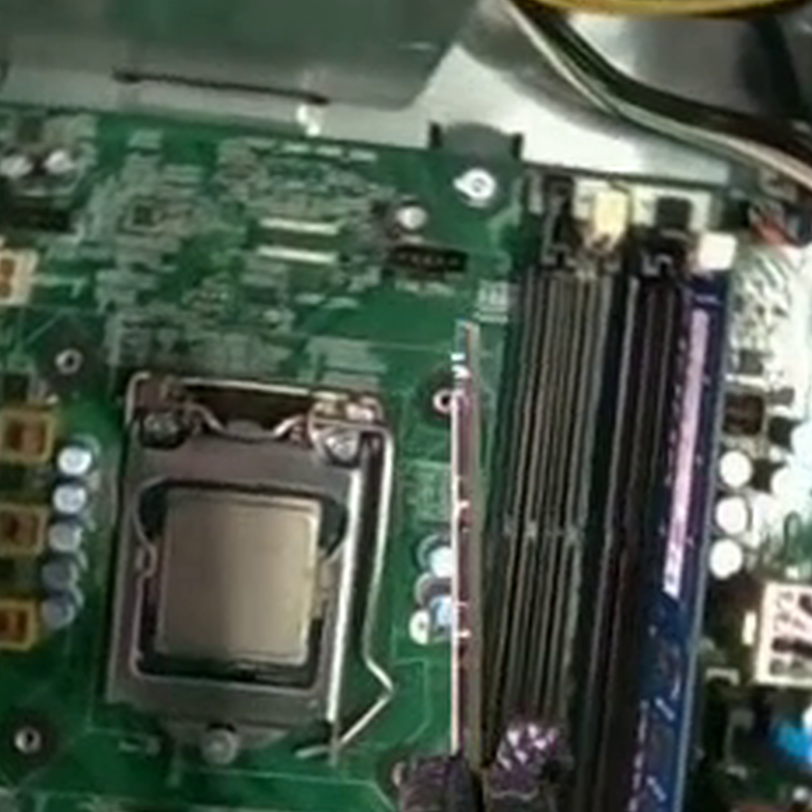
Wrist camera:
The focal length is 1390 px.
Q1. How much is the width of the processor socket @ [250, 481]?
(1) 2.4 cm
(2) 1.3 cm
(3) 4.7 cm
A1. (3) 4.7 cm

Q2. Where along the depth axis is the processor socket @ [250, 481], counting from the camera?
(1) 15.1 cm
(2) 27.1 cm
(3) 8.4 cm
(4) 48.7 cm
A2. (2) 27.1 cm

Q3. Tell me how long the processor socket @ [250, 481] is, end to end.
(1) 6.7 cm
(2) 1.4 cm
(3) 4.0 cm
(4) 2.3 cm
A3. (1) 6.7 cm

